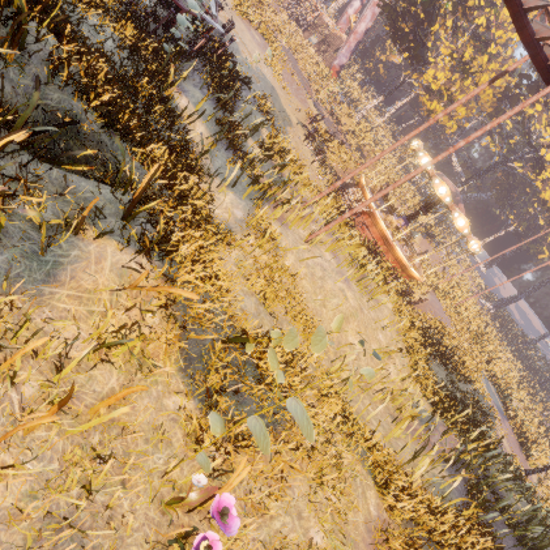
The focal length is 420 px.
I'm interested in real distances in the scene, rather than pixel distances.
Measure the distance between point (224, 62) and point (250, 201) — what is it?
26.0 feet

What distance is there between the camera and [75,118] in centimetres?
666

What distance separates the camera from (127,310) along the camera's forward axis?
5107 millimetres

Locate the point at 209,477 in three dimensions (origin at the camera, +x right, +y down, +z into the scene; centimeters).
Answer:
(-79, 245, 490)

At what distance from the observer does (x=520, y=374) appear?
49.5m

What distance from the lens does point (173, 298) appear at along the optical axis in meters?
5.81

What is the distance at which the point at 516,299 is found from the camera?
69.1 m

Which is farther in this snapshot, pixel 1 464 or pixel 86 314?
pixel 86 314

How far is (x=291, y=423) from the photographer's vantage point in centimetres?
639

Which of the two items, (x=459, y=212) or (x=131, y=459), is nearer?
(x=131, y=459)

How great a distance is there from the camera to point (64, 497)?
3.43 metres

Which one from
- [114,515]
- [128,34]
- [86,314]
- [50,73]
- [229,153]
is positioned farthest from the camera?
[229,153]

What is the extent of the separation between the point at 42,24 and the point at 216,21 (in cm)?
1309

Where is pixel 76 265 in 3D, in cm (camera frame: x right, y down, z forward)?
(-236, -10, 492)

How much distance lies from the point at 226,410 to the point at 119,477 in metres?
2.33

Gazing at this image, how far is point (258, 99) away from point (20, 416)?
1850cm

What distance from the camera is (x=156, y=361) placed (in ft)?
18.2

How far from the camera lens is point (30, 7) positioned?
6218 mm

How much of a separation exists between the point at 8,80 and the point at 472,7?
46.6m

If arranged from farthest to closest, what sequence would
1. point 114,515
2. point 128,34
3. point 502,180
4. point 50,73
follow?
point 502,180 → point 128,34 → point 50,73 → point 114,515

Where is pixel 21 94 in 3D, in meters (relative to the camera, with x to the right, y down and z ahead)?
(-3.64, -2.57, 6.06)

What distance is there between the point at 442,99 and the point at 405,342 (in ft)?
112
